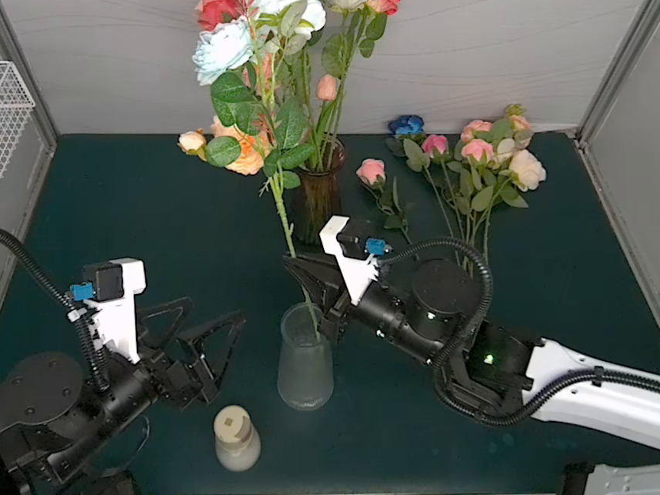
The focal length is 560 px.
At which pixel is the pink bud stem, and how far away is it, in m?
(325, 85), 0.902 m
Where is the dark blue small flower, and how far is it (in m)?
(405, 124), 1.202 m
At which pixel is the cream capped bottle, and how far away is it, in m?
(238, 442), 0.736 m
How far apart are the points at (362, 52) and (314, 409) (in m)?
0.57
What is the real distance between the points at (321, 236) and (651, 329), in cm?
72.5
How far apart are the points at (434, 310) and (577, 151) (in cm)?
90.1
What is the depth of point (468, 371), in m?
0.55
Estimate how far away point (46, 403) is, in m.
0.41
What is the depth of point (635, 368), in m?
0.50
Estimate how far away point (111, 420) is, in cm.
48.9
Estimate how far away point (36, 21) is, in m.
1.04
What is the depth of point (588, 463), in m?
0.67
